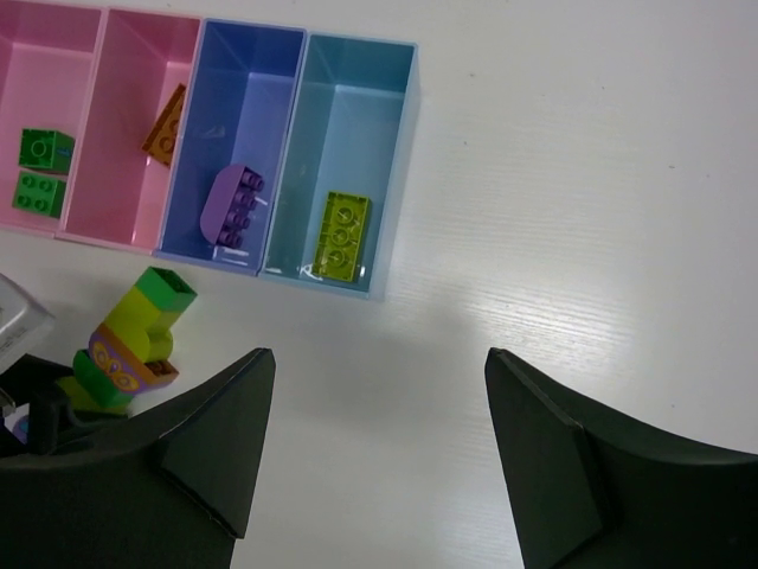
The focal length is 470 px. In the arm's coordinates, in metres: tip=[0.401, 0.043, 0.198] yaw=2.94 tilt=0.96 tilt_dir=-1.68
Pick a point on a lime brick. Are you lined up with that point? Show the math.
Lime brick: at (341, 235)
Spot straight below the gripper: (419, 344)
Gap right in the image: about -0.057 m
Gap up in the image: about 0.082 m
Image right, in the arm's axes = (cos(yaw), sin(yaw)) = (cos(2.94), sin(2.94)) = (-0.980, 0.200)
Image up, in the arm's axes = (-sin(yaw), cos(yaw)) = (-0.200, -0.980)
Move = gap right * image right + gap up * image up = -0.057 * (-0.980, 0.200) + 0.082 * (-0.200, -0.980) = (0.039, -0.092) m
New position = tip + move = (0.401, 0.043) + (0.039, -0.092) = (0.440, -0.049) m
Length of the move = sqrt(0.039^2 + (-0.092)^2) = 0.100 m
Lined up (within 0.02 m)? 0.100 >= 0.02, so no
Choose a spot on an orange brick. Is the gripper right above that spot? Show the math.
Orange brick: at (167, 125)
Spot straight below the gripper: (419, 344)
Gap right in the image: about -0.202 m
Gap up in the image: about 0.178 m
Image right, in the arm's axes = (cos(yaw), sin(yaw)) = (cos(2.94), sin(2.94)) = (-0.980, 0.200)
Image up, in the arm's axes = (-sin(yaw), cos(yaw)) = (-0.200, -0.980)
Move = gap right * image right + gap up * image up = -0.202 * (-0.980, 0.200) + 0.178 * (-0.200, -0.980) = (0.162, -0.215) m
New position = tip + move = (0.401, 0.043) + (0.162, -0.215) = (0.563, -0.172) m
Length of the move = sqrt(0.162^2 + (-0.215)^2) = 0.269 m
Lined up (within 0.02 m)? 0.269 >= 0.02, so no
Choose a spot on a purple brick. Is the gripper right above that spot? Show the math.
Purple brick: at (231, 205)
Spot straight below the gripper: (419, 344)
Gap right in the image: about -0.137 m
Gap up in the image: about 0.104 m
Image right, in the arm's axes = (cos(yaw), sin(yaw)) = (cos(2.94), sin(2.94)) = (-0.980, 0.200)
Image up, in the arm's axes = (-sin(yaw), cos(yaw)) = (-0.200, -0.980)
Move = gap right * image right + gap up * image up = -0.137 * (-0.980, 0.200) + 0.104 * (-0.200, -0.980) = (0.113, -0.129) m
New position = tip + move = (0.401, 0.043) + (0.113, -0.129) = (0.514, -0.086) m
Length of the move = sqrt(0.113^2 + (-0.129)^2) = 0.171 m
Lined up (within 0.02 m)? 0.171 >= 0.02, so no
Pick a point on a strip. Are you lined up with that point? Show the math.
Strip: at (134, 338)
Spot straight below the gripper: (419, 344)
Gap right in the image: about -0.213 m
Gap up in the image: about 0.005 m
Image right, in the arm's axes = (cos(yaw), sin(yaw)) = (cos(2.94), sin(2.94)) = (-0.980, 0.200)
Image up, in the arm's axes = (-sin(yaw), cos(yaw)) = (-0.200, -0.980)
Move = gap right * image right + gap up * image up = -0.213 * (-0.980, 0.200) + 0.005 * (-0.200, -0.980) = (0.208, -0.048) m
New position = tip + move = (0.401, 0.043) + (0.208, -0.048) = (0.609, -0.005) m
Length of the move = sqrt(0.208^2 + (-0.048)^2) = 0.213 m
Lined up (within 0.02 m)? 0.213 >= 0.02, so no
